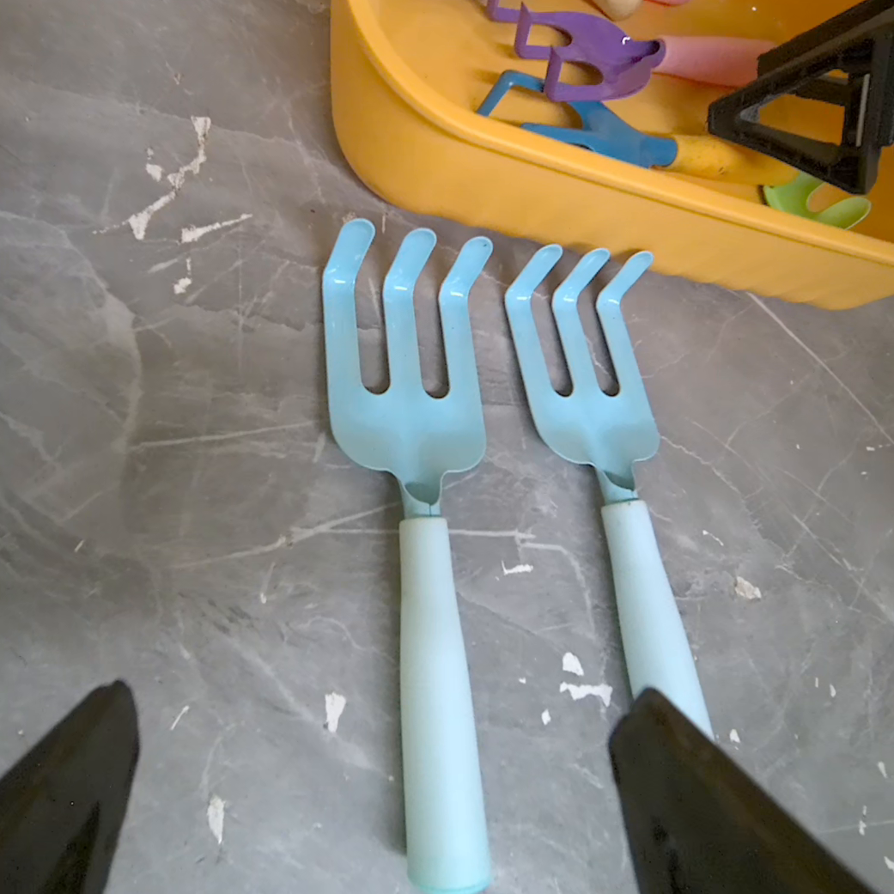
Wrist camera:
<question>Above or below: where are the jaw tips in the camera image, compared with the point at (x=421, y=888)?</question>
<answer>above</answer>
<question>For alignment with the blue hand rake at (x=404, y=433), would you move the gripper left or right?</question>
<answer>right</answer>
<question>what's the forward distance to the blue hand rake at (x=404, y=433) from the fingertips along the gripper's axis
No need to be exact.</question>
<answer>around 5 inches</answer>
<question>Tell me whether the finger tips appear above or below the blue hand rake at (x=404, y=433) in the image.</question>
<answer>below</answer>
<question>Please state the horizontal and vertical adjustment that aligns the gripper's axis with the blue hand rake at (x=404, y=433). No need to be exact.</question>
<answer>right 1 inch, down 1 inch</answer>
